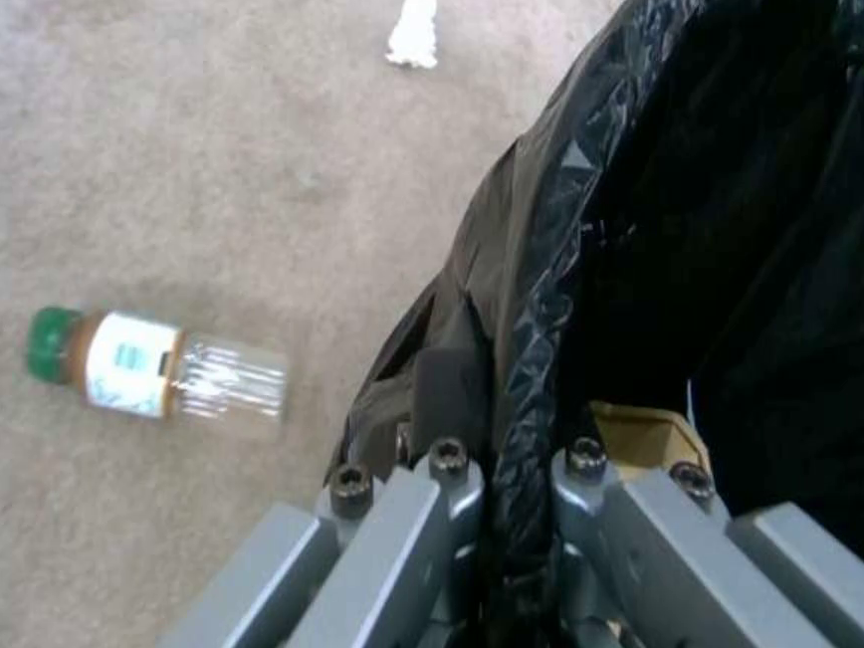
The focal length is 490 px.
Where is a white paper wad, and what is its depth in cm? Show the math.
Pixel: (414, 30)
Opposite edges: (392, 29), (435, 29)
Size in pixels = 435 - 392 = 43 px
Physical size ≈ 4.9 cm
Distance = focal length · physical size / size in pixels = 490 · 4.9 / 43 = 55.8 cm
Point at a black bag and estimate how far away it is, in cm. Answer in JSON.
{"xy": [722, 180], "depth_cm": 17.3}
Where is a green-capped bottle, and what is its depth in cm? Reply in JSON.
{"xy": [154, 363], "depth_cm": 32.5}
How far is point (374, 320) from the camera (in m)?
0.450
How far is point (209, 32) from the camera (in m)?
0.482
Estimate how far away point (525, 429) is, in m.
0.094
